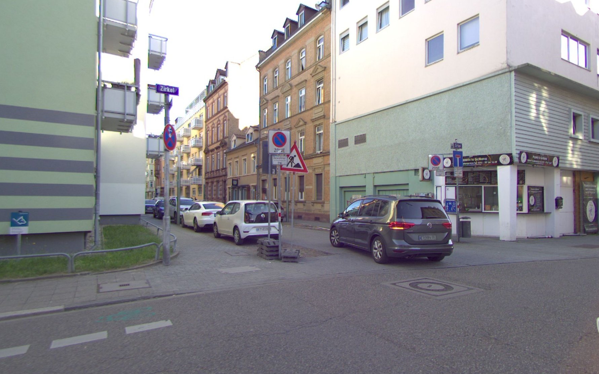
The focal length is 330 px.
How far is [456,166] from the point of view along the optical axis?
12.4 m

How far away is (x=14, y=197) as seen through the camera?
24.1 feet

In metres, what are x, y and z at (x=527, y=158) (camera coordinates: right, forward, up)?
(8.97, 13.18, 1.09)

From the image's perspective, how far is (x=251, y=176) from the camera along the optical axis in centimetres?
3367

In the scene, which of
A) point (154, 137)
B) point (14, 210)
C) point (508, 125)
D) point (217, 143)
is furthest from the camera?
point (217, 143)

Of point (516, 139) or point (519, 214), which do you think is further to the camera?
point (519, 214)

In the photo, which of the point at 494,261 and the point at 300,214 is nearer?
the point at 494,261

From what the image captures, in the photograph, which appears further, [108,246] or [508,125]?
[508,125]

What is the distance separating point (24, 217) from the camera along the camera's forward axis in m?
7.05

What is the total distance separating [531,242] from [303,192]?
50.5 ft

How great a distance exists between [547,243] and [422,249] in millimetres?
7223

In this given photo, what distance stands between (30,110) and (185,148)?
50.5m

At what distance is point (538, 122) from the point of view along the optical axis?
1367cm

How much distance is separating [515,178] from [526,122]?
92.1 inches

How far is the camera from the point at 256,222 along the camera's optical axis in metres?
11.0

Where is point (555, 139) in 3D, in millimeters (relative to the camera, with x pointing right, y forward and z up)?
(10966, 14404, 1946)

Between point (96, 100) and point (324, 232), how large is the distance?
1009 cm

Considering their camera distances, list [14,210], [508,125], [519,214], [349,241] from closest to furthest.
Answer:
[14,210]
[349,241]
[508,125]
[519,214]

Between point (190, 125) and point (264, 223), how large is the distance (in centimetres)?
4405

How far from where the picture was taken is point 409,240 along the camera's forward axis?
7.38m

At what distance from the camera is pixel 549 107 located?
14.2 meters

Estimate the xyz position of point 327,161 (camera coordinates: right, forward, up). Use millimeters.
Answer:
(1867, 22513, 1682)

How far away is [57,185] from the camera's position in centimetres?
779
